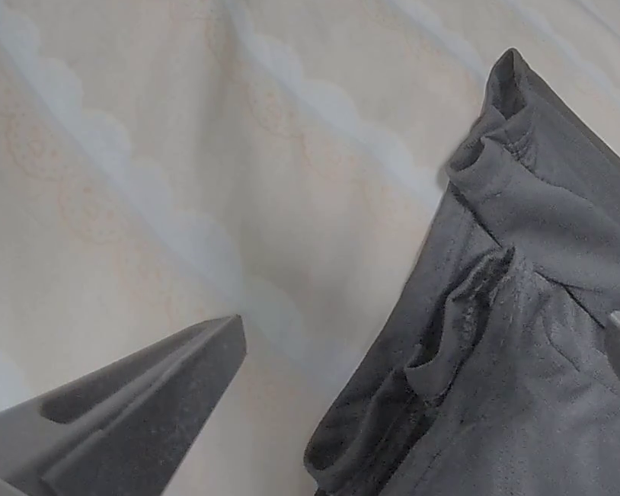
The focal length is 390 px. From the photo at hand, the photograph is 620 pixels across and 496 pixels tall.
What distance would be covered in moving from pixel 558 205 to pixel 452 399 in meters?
0.102

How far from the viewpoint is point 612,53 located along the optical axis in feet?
0.678

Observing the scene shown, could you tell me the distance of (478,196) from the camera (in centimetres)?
15.3

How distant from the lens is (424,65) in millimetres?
165

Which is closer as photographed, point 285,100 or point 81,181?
point 81,181

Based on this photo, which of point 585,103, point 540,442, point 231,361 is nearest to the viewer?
point 231,361

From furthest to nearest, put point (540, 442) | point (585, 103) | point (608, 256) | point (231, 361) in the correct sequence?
point (585, 103) → point (608, 256) → point (540, 442) → point (231, 361)

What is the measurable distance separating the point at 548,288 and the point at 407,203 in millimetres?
73

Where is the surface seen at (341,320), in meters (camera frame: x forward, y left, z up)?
(0.138, -0.010, -0.025)

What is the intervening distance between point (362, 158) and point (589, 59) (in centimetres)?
19.2

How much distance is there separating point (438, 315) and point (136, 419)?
0.336 ft

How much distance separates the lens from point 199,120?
0.439 feet

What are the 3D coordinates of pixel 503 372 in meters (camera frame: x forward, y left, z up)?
(0.138, -0.068, -0.050)

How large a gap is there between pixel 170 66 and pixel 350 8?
88 mm

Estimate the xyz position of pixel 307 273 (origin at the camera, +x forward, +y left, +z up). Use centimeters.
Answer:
(13.8, 0.1, -0.8)

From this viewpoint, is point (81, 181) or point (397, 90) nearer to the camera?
point (81, 181)

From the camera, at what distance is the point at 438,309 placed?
0.464 feet

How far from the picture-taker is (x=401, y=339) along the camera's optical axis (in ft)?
0.450

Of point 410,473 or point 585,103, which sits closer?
point 410,473

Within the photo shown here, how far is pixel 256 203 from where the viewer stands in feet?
0.450

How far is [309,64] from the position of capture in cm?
15.4

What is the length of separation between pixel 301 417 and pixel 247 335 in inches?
1.18

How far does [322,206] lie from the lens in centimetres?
14.4
